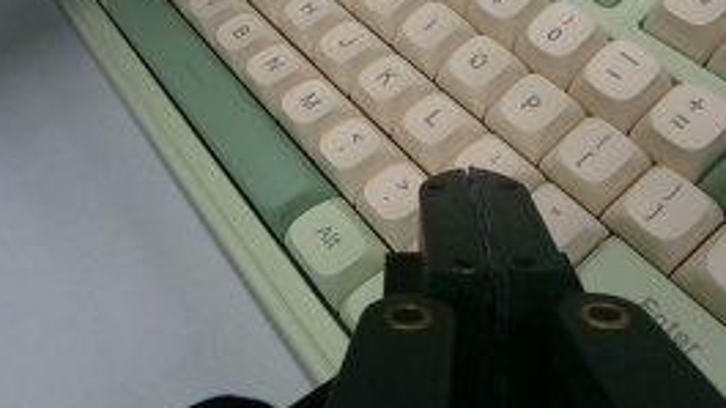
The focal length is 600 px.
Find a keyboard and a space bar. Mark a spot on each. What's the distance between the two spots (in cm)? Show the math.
Keyboard: at (426, 28), depth: about 15.8 cm
Space bar: at (278, 176), depth: about 14.6 cm
Difference across the image: about 5.4 cm
Depth difference = 15.8 - 14.6 = 1.2 cm
Distance = sqrt(difference across the image^2 + depth difference^2) = sqrt(5.4^2 + 1.2^2) = 5.5 cm
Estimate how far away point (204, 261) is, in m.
0.169
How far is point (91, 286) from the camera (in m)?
0.172
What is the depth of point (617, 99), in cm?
13.3
